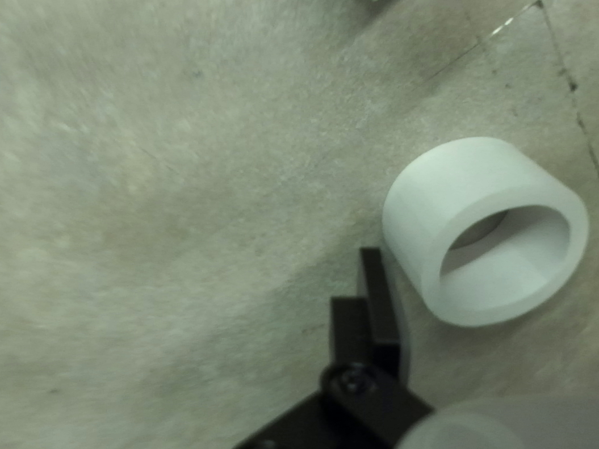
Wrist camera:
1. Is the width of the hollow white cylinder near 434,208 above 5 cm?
Yes
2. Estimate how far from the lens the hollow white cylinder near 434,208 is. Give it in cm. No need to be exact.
21
